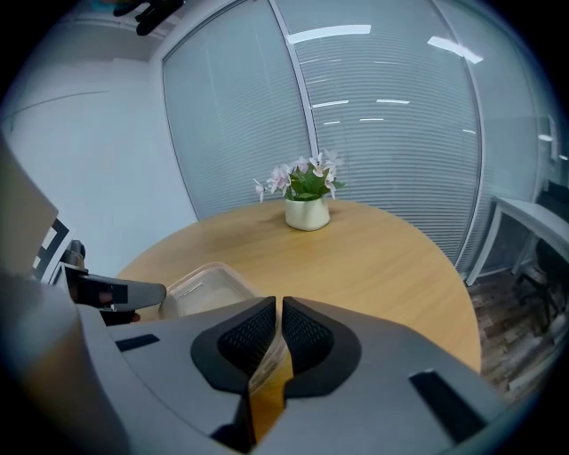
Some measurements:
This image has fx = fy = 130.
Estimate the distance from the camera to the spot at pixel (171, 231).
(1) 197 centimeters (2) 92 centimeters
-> 2
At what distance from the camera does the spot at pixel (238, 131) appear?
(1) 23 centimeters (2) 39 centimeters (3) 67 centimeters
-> 3
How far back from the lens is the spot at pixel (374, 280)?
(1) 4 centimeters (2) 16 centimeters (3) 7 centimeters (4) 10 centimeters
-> 2
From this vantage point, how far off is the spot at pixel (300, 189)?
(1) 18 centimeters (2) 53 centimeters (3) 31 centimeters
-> 3
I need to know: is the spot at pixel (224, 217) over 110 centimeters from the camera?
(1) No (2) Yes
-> 1
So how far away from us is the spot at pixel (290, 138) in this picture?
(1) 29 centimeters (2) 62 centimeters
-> 2
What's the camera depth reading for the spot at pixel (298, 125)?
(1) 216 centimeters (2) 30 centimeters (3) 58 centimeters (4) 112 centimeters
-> 3
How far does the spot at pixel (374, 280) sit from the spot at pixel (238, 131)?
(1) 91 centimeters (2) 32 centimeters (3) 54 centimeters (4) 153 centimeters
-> 1
